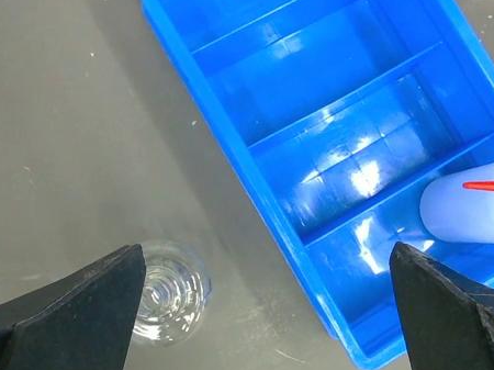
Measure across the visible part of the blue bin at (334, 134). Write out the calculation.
Actual span: about 19.9 cm
Opposite edges: (231, 162), (468, 25)
Apparent span = sqrt((468 - 231)^2 + (162 - 25)^2) = 274 px
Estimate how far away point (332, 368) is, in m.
0.362
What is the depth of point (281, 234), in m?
0.282
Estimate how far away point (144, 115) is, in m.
0.370
